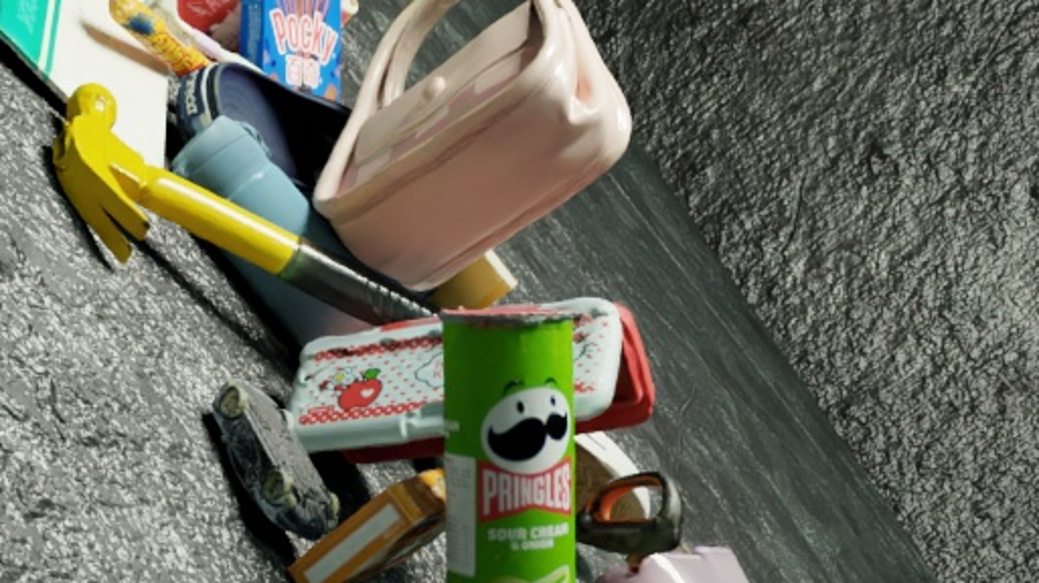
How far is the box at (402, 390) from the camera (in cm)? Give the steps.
Edges: (285, 407), (646, 356)
Actual size across the line of sight: about 20.6 cm
Size in pixels = sqrt((646 - 285)^2 + (407 - 356)^2) = 365 px
Focal length: about 1860 px
Distance = focal length * actual size / size in pixels = 1860 * 20.6 / 365 = 105.0 cm
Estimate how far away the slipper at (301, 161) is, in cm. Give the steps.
Edges: (173, 100), (400, 287)
Actual size across the line of sight: about 20.3 cm
Size in pixels = sqrt((400 - 173)^2 + (287 - 100)^2) = 294 px
Distance = focal length * actual size / size in pixels = 1860 * 20.3 / 294 = 128.4 cm
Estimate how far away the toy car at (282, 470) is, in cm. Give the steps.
Edges: (222, 386), (317, 538)
Actual size across the line of sight: about 9.5 cm
Size in pixels = sqrt((317 - 222)^2 + (538 - 386)^2) = 179 px
Distance = focal length * actual size / size in pixels = 1860 * 9.5 / 179 = 98.7 cm
